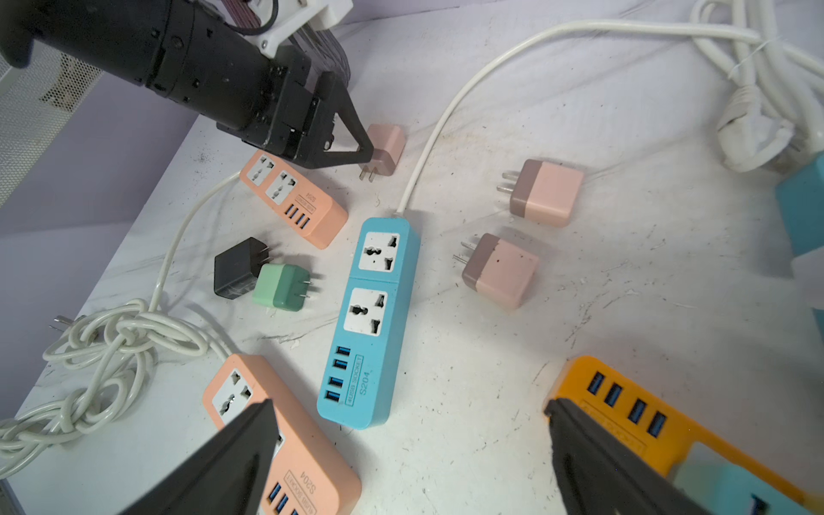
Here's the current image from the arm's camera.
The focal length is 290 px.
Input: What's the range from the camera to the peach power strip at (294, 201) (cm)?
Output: The depth is 31.4 centimeters.
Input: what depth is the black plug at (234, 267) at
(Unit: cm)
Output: The camera is 31.4 centimeters from the black plug at (234, 267).
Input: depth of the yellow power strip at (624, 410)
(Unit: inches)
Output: 6.4 inches, roughly.
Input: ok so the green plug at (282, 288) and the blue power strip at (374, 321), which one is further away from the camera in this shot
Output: The more distant is the green plug.
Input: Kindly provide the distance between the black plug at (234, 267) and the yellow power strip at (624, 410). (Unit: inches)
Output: Straight line: 13.9 inches.
